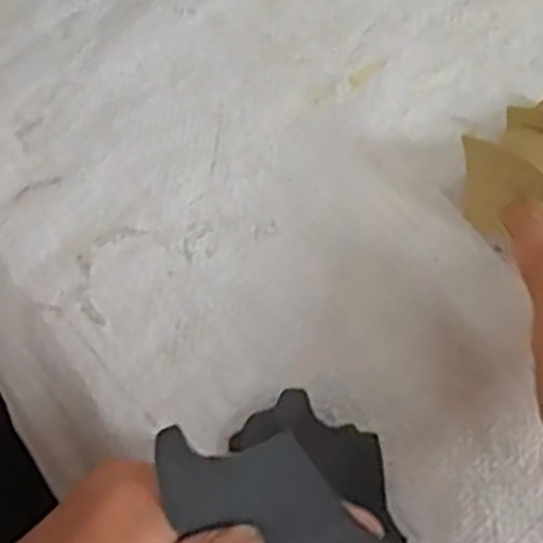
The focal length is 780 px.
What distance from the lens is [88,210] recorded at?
355mm

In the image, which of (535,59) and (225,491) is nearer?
(225,491)

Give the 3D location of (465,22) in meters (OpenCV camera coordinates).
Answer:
(0.101, -0.129, 0.398)

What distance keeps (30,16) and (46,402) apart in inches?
7.51

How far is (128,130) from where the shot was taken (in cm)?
36.9

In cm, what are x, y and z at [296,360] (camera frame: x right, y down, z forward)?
(1.0, 3.6, 34.6)

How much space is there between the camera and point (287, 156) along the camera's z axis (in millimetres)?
372

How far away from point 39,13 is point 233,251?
161 millimetres

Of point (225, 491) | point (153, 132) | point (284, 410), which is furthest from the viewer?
point (153, 132)

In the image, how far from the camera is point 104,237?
0.35 metres

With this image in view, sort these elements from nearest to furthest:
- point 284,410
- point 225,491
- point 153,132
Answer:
point 225,491 < point 284,410 < point 153,132

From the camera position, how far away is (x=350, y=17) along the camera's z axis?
39.5cm

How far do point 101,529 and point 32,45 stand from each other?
239 mm

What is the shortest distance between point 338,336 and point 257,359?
0.04m

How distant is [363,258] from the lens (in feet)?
1.18

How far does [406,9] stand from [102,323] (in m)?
0.22

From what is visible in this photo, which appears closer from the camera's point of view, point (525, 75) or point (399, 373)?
point (399, 373)

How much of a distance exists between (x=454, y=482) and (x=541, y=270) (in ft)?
0.35

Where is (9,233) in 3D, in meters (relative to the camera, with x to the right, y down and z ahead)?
(-0.119, -0.017, 0.349)

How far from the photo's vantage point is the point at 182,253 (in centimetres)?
35.5

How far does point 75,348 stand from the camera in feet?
1.13

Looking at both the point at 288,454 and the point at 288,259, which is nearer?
the point at 288,454

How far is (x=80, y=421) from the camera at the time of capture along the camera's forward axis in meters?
0.35
